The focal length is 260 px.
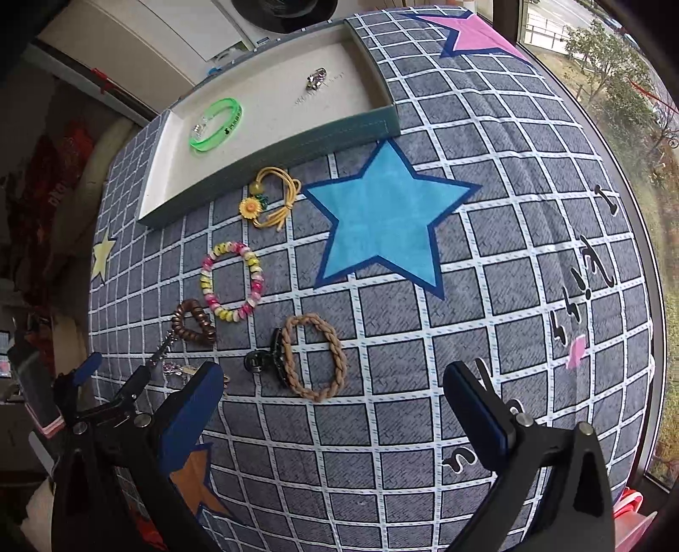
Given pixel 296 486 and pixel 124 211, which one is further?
pixel 124 211

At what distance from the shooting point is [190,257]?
0.234 m

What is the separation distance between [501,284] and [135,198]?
47.3cm

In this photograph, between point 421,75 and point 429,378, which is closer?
point 429,378

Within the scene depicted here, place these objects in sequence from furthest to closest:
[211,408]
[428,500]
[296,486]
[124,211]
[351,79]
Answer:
[124,211] → [351,79] → [296,486] → [428,500] → [211,408]

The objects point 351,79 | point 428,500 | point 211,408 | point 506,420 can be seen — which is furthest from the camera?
point 351,79

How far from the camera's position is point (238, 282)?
209mm

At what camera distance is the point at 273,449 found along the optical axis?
0.587 ft

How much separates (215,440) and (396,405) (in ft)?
0.555

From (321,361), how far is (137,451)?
5.43 inches

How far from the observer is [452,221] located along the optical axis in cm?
16.1

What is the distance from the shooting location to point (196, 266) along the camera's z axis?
9.00 inches

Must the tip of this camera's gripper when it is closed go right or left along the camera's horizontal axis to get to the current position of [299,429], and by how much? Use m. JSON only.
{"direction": "left", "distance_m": 0.026}

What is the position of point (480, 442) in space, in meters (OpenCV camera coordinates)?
(0.050, 0.052, 0.067)

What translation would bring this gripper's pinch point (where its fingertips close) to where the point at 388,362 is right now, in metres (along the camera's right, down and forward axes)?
(0.035, 0.011, 0.033)

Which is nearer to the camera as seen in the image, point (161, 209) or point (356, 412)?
point (356, 412)

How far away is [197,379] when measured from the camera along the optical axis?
0.282 ft

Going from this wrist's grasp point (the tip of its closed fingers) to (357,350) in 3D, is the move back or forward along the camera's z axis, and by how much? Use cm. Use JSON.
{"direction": "forward", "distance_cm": 4.1}

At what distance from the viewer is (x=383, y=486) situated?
0.148 metres

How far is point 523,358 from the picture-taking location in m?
0.133

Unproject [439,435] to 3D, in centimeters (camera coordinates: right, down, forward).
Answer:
(7.1, 9.7, 14.4)

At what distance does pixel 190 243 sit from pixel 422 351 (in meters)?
0.235

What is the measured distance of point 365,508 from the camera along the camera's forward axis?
148mm

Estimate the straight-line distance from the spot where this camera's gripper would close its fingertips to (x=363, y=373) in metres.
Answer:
0.046

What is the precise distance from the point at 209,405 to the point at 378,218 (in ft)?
0.507

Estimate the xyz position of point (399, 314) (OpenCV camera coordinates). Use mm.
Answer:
(44, 16, 165)

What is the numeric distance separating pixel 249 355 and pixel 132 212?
0.325 m
